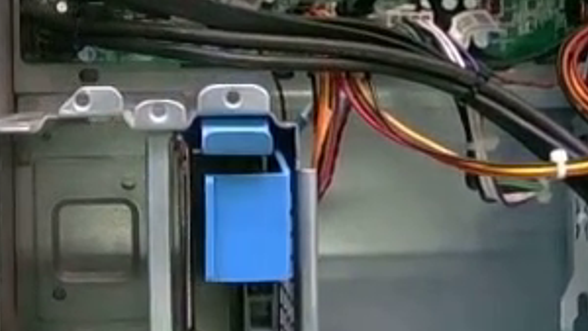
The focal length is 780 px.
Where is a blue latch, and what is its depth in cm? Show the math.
Position in the image: (245, 204)
Edge pixels: (244, 117), (251, 282)
Span in the image = √((251 − 244)² + (282 − 117)²) = 165 px
Physical span ≈ 4.0 cm
Depth = focal length × physical span / span in the image = 780 × 4.0 / 165 = 18.9 cm
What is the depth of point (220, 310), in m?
0.19
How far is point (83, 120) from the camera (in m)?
0.19
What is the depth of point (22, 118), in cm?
19.0
